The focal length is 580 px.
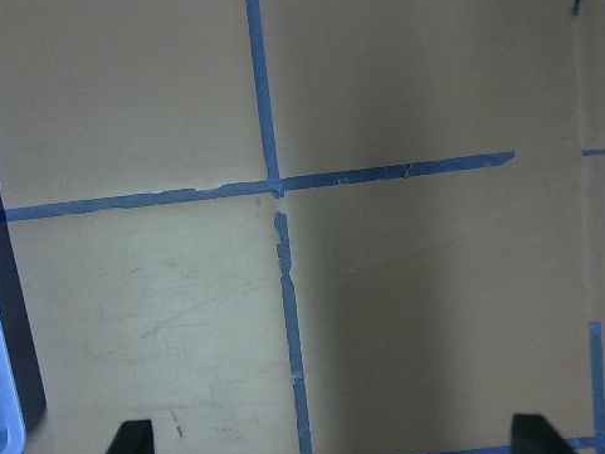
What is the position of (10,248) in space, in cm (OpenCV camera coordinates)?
(-23.3, 1.7, 45.9)

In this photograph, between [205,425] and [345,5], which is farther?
[205,425]

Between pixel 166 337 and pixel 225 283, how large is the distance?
2.61 inches

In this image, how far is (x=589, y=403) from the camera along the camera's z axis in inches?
18.97

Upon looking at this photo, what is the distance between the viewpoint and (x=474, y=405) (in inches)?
18.95

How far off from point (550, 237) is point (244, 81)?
0.27 metres

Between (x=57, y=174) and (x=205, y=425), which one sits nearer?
(x=57, y=174)

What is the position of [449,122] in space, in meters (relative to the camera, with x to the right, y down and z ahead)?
(0.112, -0.080, 0.449)

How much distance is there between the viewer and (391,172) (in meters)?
0.45

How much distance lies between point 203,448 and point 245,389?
2.49 inches

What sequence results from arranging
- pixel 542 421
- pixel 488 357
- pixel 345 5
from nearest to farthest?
pixel 542 421
pixel 345 5
pixel 488 357

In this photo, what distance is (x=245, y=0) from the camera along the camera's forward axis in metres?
0.43

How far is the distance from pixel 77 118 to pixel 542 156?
0.36m

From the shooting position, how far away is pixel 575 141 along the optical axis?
452mm

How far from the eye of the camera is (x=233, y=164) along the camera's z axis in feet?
1.48

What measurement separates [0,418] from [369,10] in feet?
1.44

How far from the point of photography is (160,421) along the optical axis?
481 millimetres

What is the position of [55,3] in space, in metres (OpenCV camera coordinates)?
(-0.186, -0.169, 0.432)

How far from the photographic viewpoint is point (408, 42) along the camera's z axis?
440mm

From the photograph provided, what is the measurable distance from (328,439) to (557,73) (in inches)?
13.37

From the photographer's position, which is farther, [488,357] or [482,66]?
[488,357]

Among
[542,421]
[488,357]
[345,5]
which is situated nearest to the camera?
[542,421]

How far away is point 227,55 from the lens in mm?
440
